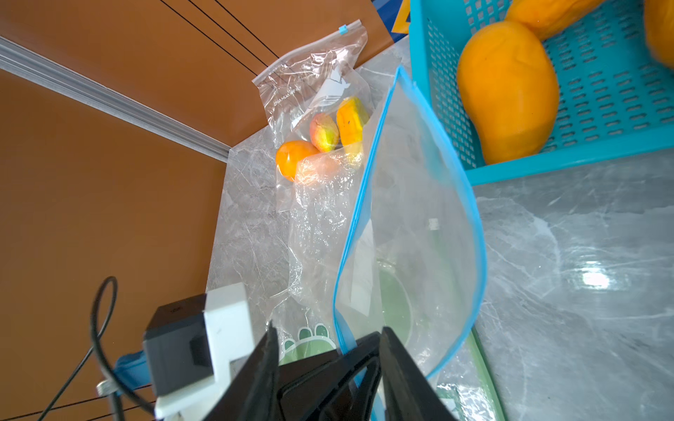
[request] Which would the camera see as farther away: the surface at column 109, row 123 or the surface at column 531, row 352?
[reply] The surface at column 109, row 123
[request] Which would the camera see as farther away: the surface at column 329, row 102 or the surface at column 455, row 129?
[reply] The surface at column 329, row 102
[request] Which would the camera see as farther away: the surface at column 288, row 356 or the surface at column 572, row 326?
[reply] The surface at column 288, row 356
[request] The surface at column 604, row 61 — depth?
[reply] 236 millimetres
[request] Please determine how far apart the surface at column 572, row 326 and the surface at column 604, row 61 are.
[reply] 243 millimetres
[request] The surface at column 109, row 123 and the surface at column 288, row 356: distance?
[reply] 677 millimetres
